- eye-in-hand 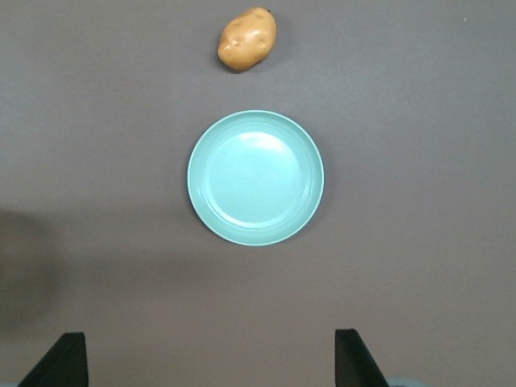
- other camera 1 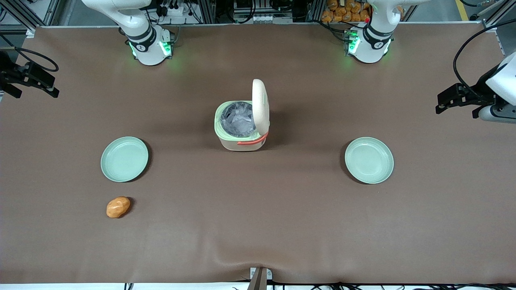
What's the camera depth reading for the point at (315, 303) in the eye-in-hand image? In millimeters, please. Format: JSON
{"value_mm": 662}
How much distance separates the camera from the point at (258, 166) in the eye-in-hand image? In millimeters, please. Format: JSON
{"value_mm": 625}
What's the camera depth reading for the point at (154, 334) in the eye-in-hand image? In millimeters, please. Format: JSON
{"value_mm": 658}
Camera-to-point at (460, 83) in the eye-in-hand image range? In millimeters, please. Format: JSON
{"value_mm": 631}
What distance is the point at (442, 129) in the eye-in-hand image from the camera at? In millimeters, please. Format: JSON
{"value_mm": 638}
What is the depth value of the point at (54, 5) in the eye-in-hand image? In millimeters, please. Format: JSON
{"value_mm": 595}
